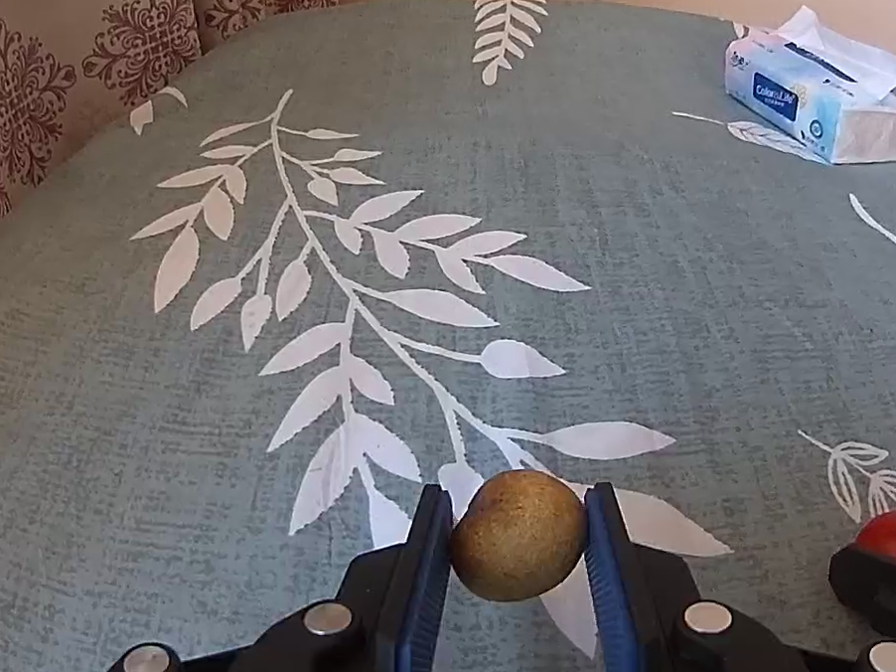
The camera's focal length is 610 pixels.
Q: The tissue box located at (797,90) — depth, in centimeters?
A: 34.9 cm
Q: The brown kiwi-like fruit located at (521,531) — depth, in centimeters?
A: 11.0 cm
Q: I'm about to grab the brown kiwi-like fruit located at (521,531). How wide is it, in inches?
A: 0.9 in
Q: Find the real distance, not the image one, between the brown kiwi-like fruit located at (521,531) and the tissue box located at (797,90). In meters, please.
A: 0.364 m
